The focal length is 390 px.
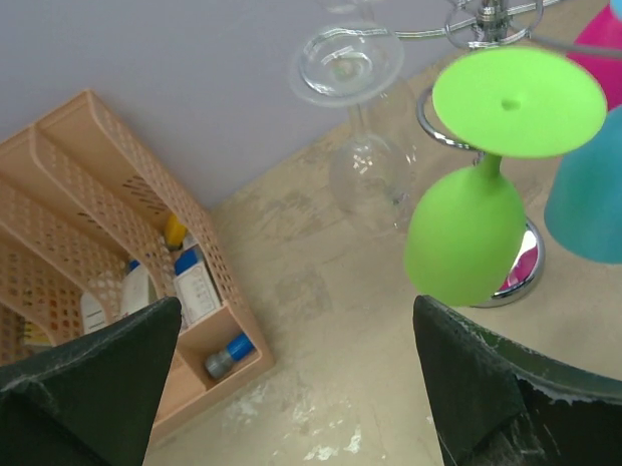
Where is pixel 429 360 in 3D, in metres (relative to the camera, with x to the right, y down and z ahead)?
(0.039, 0.042, 0.127)

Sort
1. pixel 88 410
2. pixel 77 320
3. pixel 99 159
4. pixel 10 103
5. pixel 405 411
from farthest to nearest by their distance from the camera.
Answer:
pixel 77 320, pixel 99 159, pixel 10 103, pixel 405 411, pixel 88 410

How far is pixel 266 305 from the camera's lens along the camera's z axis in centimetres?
56.2

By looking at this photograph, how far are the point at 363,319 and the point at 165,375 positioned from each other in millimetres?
395

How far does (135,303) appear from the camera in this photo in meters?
0.55

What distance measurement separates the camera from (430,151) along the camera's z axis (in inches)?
23.98

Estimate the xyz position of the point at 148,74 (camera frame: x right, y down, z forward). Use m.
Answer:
(-0.215, -0.210, 0.520)

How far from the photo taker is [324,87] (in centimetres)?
22.5

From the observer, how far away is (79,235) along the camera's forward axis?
593 mm

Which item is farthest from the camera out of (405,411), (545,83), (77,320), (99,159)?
(77,320)

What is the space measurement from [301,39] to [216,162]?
9.28 inches

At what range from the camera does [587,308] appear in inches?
16.79

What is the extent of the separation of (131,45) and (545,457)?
1.863 feet

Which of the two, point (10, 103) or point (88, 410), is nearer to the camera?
point (88, 410)

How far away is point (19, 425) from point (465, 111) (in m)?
0.19

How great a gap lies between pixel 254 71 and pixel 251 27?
0.06 m

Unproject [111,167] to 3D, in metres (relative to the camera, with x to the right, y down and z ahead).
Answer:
(-0.285, -0.093, 0.561)

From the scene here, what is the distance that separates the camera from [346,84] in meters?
0.23

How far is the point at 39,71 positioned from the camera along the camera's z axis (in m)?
0.46

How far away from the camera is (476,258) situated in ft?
0.81

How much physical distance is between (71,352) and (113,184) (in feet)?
1.81

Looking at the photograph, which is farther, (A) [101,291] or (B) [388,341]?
(A) [101,291]

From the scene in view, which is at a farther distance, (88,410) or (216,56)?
(216,56)
